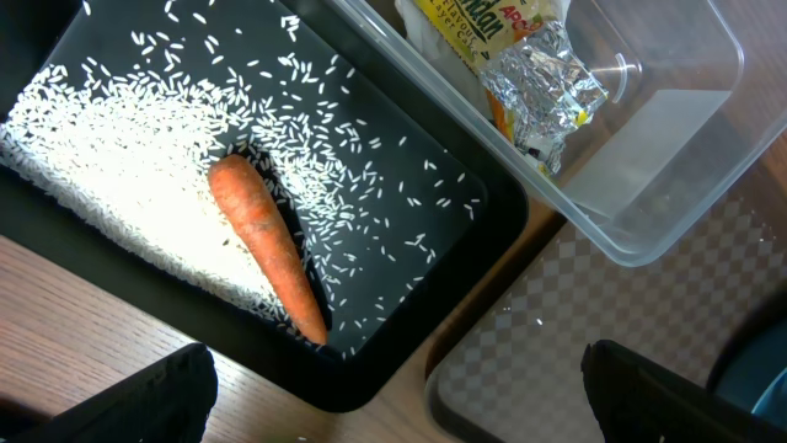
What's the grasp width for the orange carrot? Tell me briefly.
My estimate is 0.9 inches.
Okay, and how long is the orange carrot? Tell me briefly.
Roughly 5.2 inches.
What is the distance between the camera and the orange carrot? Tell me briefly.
Close to 8.6 inches.
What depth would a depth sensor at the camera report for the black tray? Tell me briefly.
The depth is 11.1 inches.
